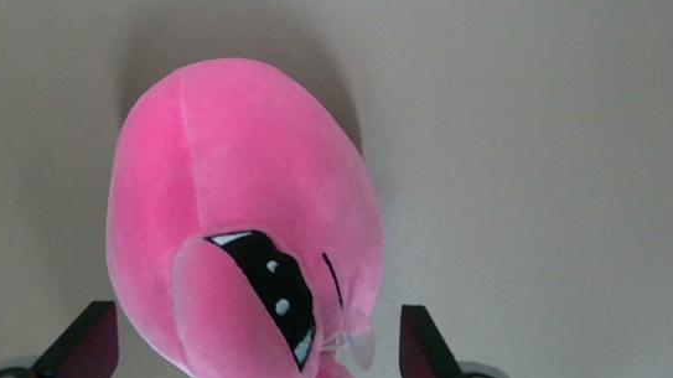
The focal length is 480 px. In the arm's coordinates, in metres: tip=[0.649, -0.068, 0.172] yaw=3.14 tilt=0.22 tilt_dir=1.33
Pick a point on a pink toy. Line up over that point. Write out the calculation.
Pink toy: pixel (246, 234)
Where the gripper would land: (261, 326)
Gap right in the picture: about -0.008 m
Gap up in the picture: about 0.022 m
Picture right, in the arm's axes = (cos(yaw), sin(yaw)) = (cos(3.14), sin(3.14)) = (-1.000, 0.002)
Picture up, in the arm's axes = (-sin(yaw), cos(yaw)) = (-0.002, -1.000)
Move = gap right * picture right + gap up * picture up = -0.008 * (-1.000, 0.002) + 0.022 * (-0.002, -1.000) = (0.008, -0.022) m
New position = tip + move = (0.649, -0.068) + (0.008, -0.022) = (0.657, -0.090) m
Length of the move = sqrt(0.008^2 + (-0.022)^2) = 0.023 m
Lined up already (within 0.02 m)? 0.023 >= 0.02, so no
